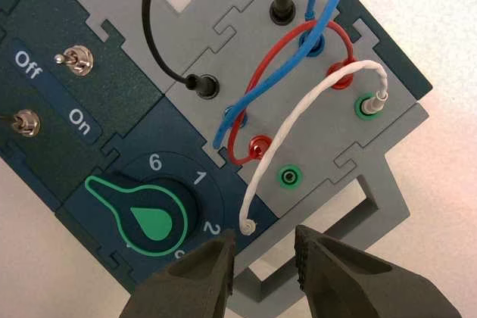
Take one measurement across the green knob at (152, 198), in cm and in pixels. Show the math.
Physical size: about 4.2 cm
Edge pixels: (116, 225), (177, 181)
Apparent size = sqrt((177 - 116)^2 + (225 - 181)^2) = 75 px
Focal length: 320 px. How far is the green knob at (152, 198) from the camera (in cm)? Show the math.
Depth = focal length * physical size / apparent size = 320 * 4.2 / 75 = 17.9 cm
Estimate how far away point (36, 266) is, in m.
0.323
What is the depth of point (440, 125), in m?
0.251
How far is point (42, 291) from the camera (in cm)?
32.8
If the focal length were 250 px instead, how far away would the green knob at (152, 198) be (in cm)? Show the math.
Depth = focal length * physical size / apparent size = 250 * 4.2 / 75 = 14.0 cm
